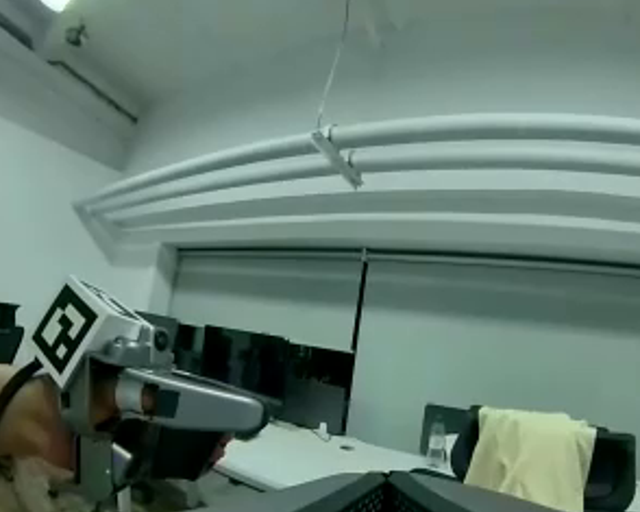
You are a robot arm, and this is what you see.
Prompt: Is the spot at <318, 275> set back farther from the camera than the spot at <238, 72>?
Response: Nope.

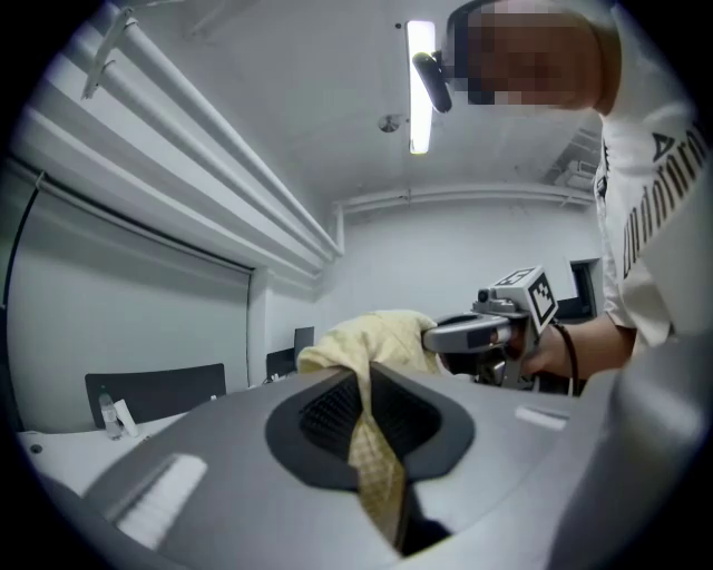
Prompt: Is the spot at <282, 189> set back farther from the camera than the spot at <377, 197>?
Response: Nope.

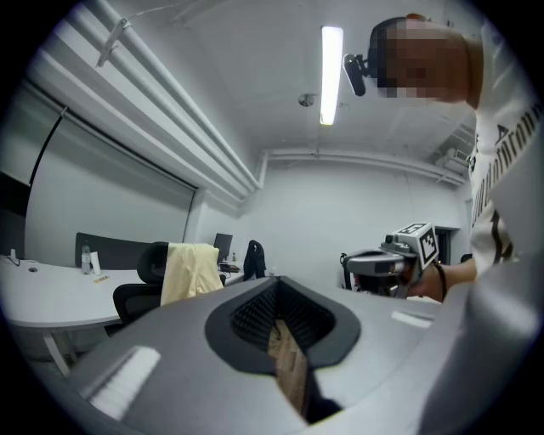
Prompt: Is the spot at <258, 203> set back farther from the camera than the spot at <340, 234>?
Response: Yep.

